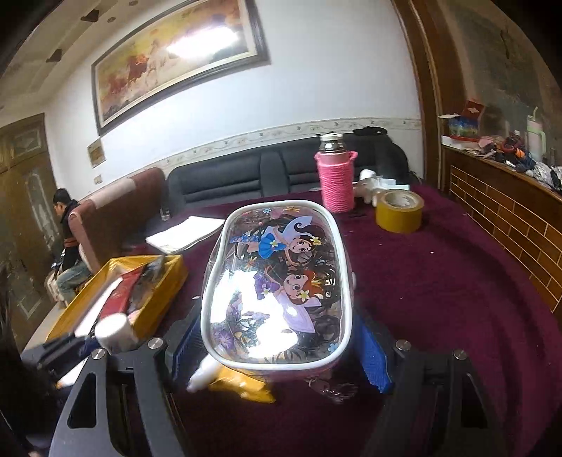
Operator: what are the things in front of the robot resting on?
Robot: they're on a big table with a dark maroon covering.
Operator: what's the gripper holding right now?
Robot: it's holding a shiny rounded case with cartoon fairies on it.
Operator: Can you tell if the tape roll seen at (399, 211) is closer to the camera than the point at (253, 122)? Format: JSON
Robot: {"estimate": true}
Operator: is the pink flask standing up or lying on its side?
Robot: the pink flask is standing upright.
